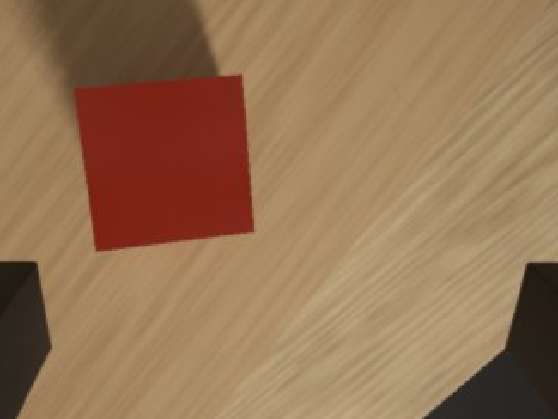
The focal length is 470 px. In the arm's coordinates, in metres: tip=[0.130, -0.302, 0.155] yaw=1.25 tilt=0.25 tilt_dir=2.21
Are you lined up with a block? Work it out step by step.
Block: at (165, 160)
Going straight down, the gripper lands at: (224, 207)
Error right in the image ≈ -0.022 m
Error up in the image ≈ 0.025 m
Image right, in the arm's axes = (cos(yaw), sin(yaw)) = (cos(1.25), sin(1.25)) = (0.315, 0.949)
Image up, in the arm's axes = (-sin(yaw), cos(yaw)) = (-0.949, 0.315)
Move = error right × image right + error up × image up = -0.022 × (0.315, 0.949) + 0.025 × (-0.949, 0.315) = (-0.031, -0.013) m
Target = tip + move = (0.130, -0.302) + (-0.031, -0.013) = (0.099, -0.315) m
Distance to move = √((-0.031)² + (-0.013)²) = 0.034 m
Lined up (within 0.02 m)? 0.034 ≥ 0.02, so no
